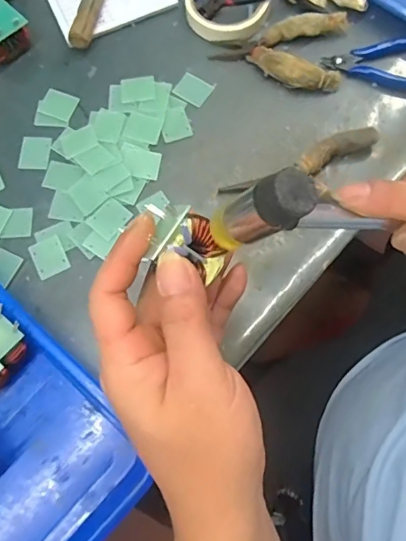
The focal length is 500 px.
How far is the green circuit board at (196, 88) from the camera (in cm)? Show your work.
Edges: (178, 81), (207, 99)
Real size ≈ 3.6 cm
Apparent size = √((207 - 178)² + (99 - 81)²) = 34 px
Depth = focal length · real size / apparent size = 500 · 3.6 / 34 = 52.9 cm
